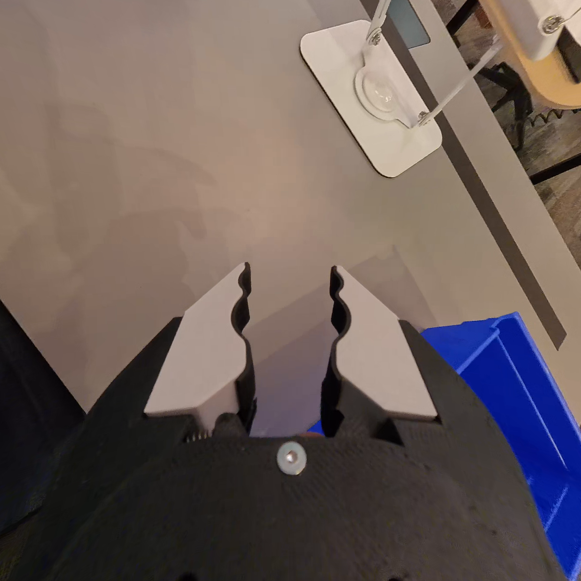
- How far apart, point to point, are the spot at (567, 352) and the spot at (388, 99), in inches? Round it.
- Approximately 21 inches.
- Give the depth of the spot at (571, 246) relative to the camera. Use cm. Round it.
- Approximately 184 centimetres.
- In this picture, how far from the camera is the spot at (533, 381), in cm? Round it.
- Approximately 25 centimetres.
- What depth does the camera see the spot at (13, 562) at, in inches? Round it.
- Approximately 5 inches.
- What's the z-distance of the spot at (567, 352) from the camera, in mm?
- Approximately 432 millimetres.
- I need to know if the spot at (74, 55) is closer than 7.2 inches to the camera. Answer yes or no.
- No.
